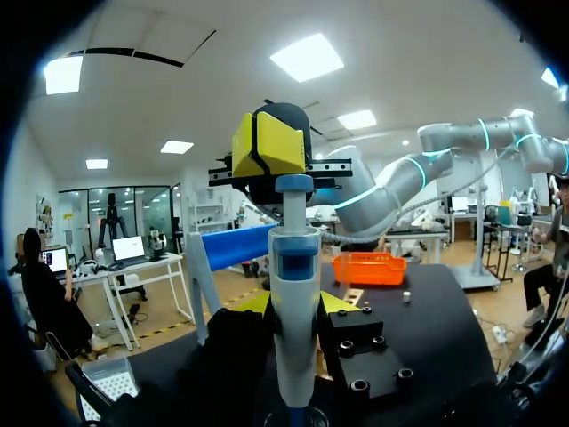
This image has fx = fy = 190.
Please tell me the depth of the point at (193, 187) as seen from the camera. 4.432 m
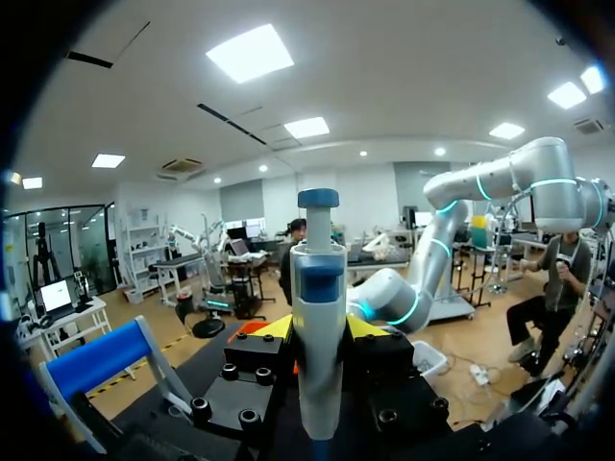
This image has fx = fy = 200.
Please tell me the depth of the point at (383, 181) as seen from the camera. 4.963 m
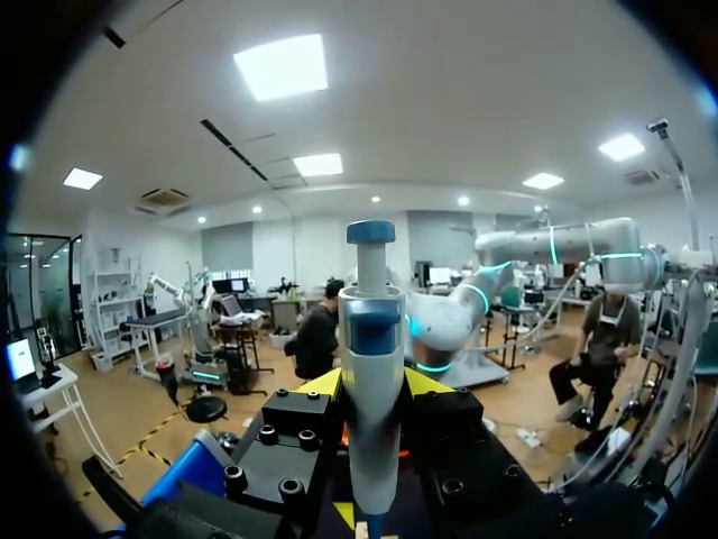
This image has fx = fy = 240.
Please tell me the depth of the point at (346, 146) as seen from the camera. 2.469 m
